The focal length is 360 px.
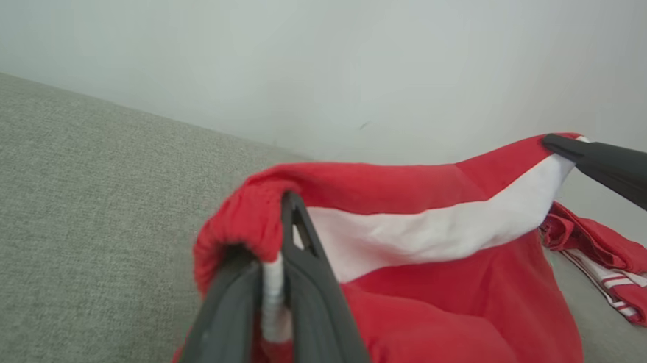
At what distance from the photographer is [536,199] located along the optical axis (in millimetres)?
242

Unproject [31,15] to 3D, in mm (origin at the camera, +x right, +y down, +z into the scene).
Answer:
(-306, -178, 327)

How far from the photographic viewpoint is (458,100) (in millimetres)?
572

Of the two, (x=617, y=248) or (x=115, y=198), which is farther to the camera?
(x=617, y=248)

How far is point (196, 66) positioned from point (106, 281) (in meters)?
0.343

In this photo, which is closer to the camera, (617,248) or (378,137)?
(617,248)

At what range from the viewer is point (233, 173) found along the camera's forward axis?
254 millimetres

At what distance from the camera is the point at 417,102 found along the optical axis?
1.810 feet

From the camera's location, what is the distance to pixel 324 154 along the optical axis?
1.798 ft

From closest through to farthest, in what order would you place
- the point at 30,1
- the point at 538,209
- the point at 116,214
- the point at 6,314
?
the point at 6,314
the point at 116,214
the point at 538,209
the point at 30,1

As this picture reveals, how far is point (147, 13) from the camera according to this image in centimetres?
36.9

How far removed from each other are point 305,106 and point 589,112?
0.506m

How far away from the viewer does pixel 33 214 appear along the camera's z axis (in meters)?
0.143

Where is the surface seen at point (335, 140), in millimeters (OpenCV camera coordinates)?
(15, -61, 542)

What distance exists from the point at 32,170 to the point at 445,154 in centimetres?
58.1

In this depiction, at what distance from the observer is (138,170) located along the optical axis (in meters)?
0.204

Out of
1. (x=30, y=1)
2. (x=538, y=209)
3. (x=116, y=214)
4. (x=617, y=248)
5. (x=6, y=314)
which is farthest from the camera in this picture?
(x=617, y=248)

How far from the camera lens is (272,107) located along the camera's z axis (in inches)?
18.93

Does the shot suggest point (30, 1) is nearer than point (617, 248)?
Yes

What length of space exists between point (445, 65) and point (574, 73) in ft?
0.755

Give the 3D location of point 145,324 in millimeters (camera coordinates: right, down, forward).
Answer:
(-71, 57, 130)

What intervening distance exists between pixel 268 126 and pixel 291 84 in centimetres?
6.6

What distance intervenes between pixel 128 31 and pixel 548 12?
55.1 centimetres
